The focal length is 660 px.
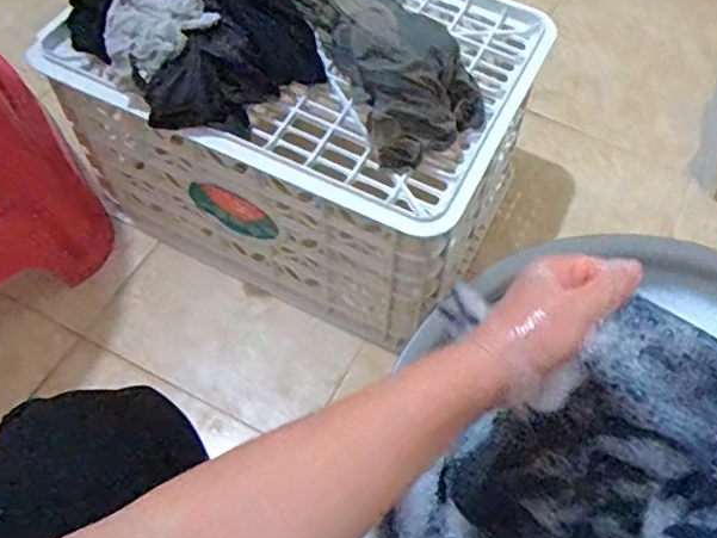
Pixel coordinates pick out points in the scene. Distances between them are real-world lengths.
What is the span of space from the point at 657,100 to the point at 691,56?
0.141 metres

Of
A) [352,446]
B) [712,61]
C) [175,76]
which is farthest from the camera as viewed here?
[712,61]

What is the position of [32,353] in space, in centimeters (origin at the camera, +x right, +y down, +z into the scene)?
(-37.6, 9.7, 80.2)

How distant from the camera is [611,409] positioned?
387 mm

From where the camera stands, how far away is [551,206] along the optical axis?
36.16 inches

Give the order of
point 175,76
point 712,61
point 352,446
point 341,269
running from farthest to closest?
1. point 712,61
2. point 341,269
3. point 175,76
4. point 352,446

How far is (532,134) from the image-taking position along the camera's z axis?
0.961m

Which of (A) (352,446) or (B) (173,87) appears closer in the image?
(A) (352,446)

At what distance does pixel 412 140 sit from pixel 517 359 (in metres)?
0.297

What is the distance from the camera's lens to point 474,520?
0.615 meters

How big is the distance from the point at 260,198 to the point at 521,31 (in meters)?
0.345

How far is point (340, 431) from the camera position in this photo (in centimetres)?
33.2

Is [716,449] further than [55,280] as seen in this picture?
No

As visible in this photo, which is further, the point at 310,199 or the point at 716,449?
the point at 310,199

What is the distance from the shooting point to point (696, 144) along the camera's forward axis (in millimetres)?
972

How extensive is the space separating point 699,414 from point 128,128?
2.163 ft

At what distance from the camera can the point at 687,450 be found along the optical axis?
364 mm

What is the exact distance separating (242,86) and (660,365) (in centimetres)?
46.1

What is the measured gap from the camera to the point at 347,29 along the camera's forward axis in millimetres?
590

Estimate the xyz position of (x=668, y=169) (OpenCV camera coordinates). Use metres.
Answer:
(0.461, -0.147, 0.949)

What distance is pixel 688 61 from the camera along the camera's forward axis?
3.520ft

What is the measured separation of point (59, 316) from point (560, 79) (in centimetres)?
78.5

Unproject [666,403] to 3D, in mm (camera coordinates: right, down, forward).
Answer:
(174, 76, 366)
